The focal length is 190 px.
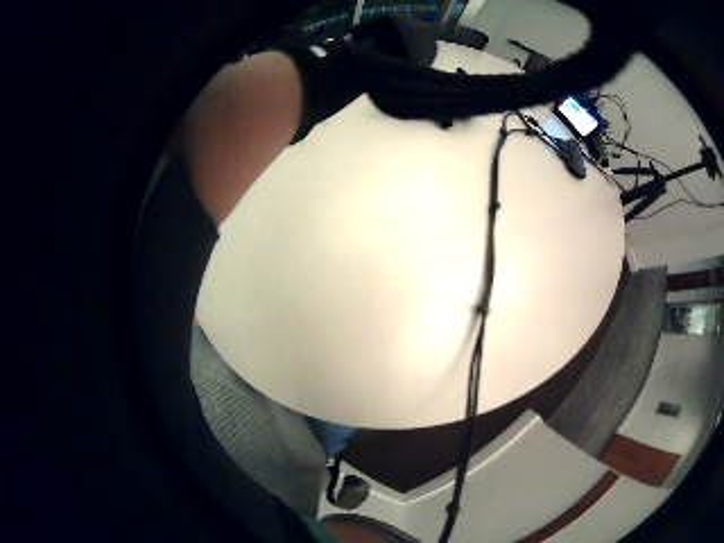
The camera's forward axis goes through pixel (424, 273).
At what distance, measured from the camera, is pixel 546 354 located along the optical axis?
0.19m

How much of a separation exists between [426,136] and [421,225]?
13.0 cm

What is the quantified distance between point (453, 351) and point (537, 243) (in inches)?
6.63

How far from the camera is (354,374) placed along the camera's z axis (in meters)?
0.15

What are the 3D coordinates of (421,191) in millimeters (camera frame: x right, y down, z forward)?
(-3, -88, 186)

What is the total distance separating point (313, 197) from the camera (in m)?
0.16

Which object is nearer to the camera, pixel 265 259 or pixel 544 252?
pixel 265 259

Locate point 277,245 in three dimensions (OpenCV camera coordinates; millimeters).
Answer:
(-154, -30, 152)

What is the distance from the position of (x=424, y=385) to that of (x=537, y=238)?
0.22 metres

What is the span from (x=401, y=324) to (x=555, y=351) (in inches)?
8.19

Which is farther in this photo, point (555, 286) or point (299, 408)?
point (555, 286)

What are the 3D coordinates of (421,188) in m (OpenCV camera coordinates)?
(-0.003, -0.091, 0.187)

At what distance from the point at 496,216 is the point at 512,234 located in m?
0.03

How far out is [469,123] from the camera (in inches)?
8.56

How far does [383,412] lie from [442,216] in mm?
217

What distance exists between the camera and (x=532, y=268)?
20.2 centimetres

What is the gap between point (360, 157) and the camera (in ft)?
0.58

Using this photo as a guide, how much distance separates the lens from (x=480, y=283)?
187 mm

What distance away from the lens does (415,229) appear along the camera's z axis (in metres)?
0.18

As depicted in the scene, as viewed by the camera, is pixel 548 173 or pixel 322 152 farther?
pixel 548 173

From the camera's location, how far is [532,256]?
204mm
